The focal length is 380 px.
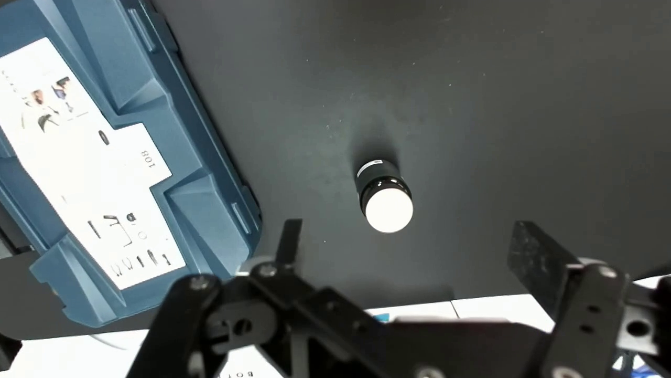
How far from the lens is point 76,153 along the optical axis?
437mm

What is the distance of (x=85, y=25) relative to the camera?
0.390 meters

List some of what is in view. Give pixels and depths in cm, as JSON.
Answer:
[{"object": "white sheet", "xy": [94, 179], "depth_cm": 44.8}, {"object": "cap", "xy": [389, 210], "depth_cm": 43.5}]

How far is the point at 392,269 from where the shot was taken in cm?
59.7

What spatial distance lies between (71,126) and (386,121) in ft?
1.223

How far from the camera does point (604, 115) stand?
1.720 ft

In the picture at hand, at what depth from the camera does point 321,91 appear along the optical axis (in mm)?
503

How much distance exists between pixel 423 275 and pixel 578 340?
540 mm

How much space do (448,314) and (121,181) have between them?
1.674ft

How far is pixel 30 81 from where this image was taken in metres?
0.410

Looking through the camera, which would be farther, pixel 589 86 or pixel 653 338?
pixel 589 86

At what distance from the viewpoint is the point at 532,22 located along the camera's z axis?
18.98 inches

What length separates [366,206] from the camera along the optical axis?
440 millimetres

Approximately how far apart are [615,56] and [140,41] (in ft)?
1.879

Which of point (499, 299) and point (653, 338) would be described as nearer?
point (653, 338)

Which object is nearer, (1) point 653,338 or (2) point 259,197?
(1) point 653,338

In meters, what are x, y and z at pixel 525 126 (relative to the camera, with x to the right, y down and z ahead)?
(0.257, -0.088, 0.527)

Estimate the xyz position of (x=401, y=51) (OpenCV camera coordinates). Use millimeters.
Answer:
(82, -178, 489)
